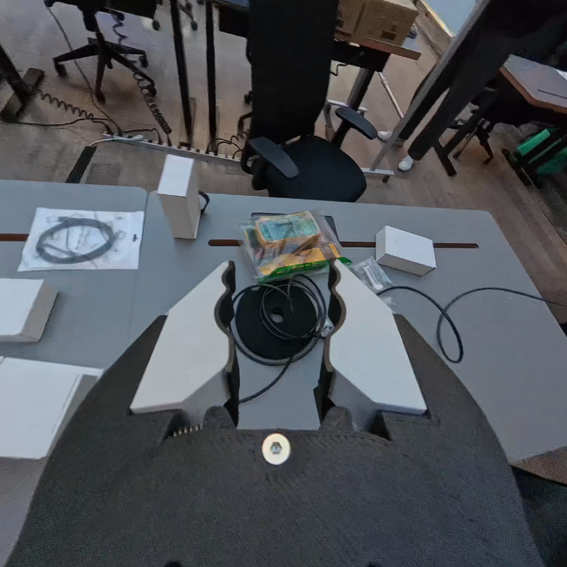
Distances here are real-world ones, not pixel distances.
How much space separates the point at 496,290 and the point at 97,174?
2105 millimetres

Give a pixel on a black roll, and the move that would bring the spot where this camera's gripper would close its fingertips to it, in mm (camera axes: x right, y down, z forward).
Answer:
[254, 319], offset (-64, 95, 379)

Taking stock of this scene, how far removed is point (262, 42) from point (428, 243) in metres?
0.858

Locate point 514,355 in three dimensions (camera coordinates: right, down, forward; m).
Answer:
(0.647, 0.202, 0.667)

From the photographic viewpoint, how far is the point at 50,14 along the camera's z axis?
79.84 inches

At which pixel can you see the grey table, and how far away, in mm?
(122,306), 507 mm

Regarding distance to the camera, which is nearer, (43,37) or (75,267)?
(75,267)

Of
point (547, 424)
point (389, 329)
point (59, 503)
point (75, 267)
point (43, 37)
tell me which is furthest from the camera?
point (43, 37)

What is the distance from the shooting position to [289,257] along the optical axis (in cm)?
59.0

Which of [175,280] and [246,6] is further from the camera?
[246,6]

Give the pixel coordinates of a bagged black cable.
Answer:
(79,239)

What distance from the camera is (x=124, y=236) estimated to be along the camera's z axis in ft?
1.880

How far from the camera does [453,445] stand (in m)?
0.054

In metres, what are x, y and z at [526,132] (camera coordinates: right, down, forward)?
(3.285, -2.039, 3.217)

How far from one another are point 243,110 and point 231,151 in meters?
0.566

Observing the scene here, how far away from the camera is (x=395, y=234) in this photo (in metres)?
0.698

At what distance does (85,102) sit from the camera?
1.717 meters

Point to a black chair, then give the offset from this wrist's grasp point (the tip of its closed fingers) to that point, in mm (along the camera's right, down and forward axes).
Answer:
(306, 165), offset (118, -572, 1032)

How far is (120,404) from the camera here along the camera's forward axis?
0.062m

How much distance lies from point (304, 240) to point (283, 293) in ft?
0.459

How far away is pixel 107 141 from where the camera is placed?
5.272 feet

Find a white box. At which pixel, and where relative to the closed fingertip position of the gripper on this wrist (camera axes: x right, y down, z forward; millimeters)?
[405,250], offset (347, -80, 526)

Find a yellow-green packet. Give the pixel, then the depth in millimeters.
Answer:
(288, 242), 566 millimeters
